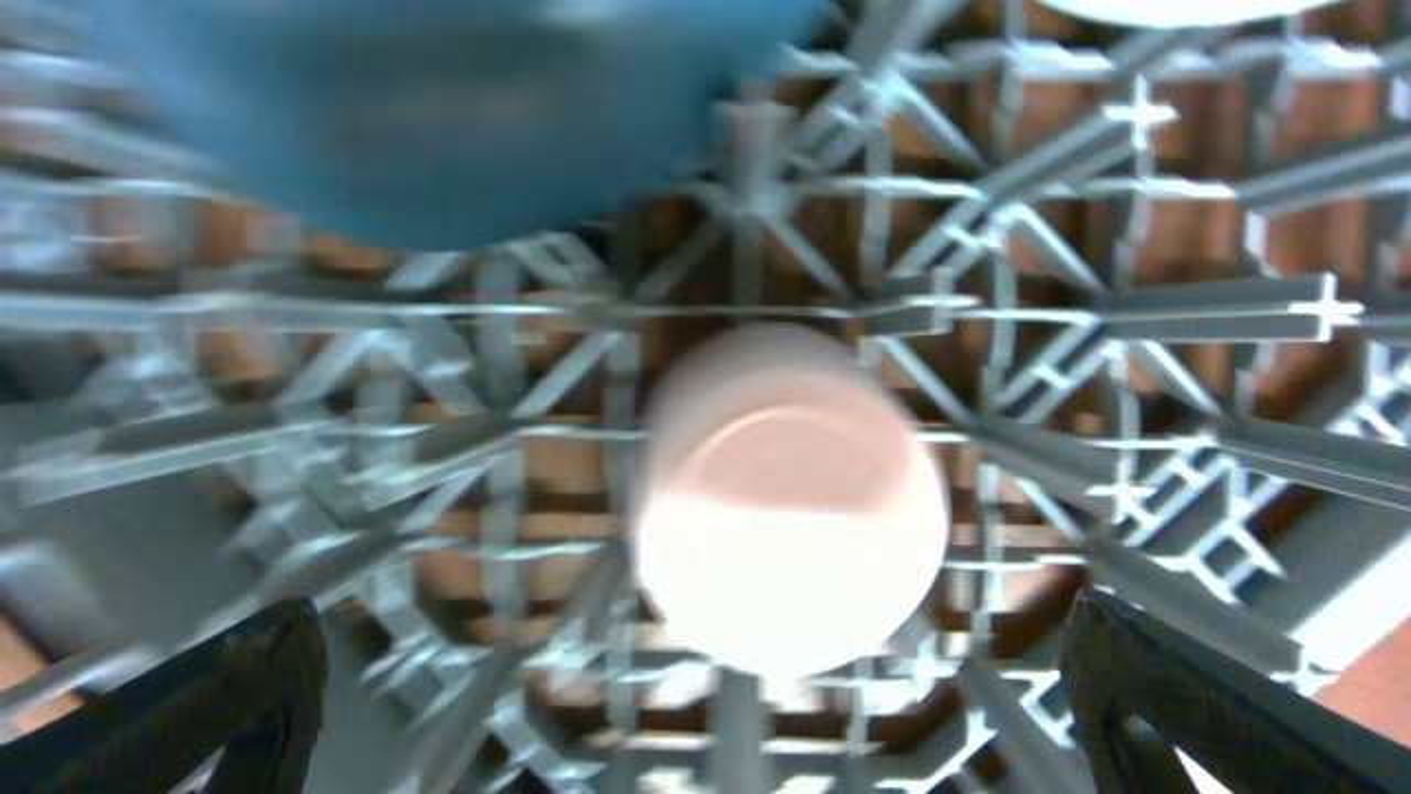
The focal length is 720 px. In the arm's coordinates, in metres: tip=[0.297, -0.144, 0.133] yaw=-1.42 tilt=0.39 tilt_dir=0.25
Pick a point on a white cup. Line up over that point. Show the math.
White cup: at (792, 499)
Spot straight below the gripper: (708, 564)
Error right in the image ≈ 0.016 m
Error up in the image ≈ 0.013 m
Image right, in the arm's axes = (cos(yaw), sin(yaw)) = (cos(-1.42), sin(-1.42)) = (0.150, -0.989)
Image up, in the arm's axes = (-sin(yaw), cos(yaw)) = (0.989, 0.150)
Move = error right · image right + error up · image up = 0.016 · (0.150, -0.989) + 0.013 · (0.989, 0.150) = (0.015, -0.014) m
Goal = tip + move = (0.297, -0.144) + (0.015, -0.014) = (0.312, -0.158) m
Length of the move = √(0.015² + (-0.014)²) = 0.021 m
Lined up before moving (within 0.02 m)? 0.021 ≥ 0.02, so no
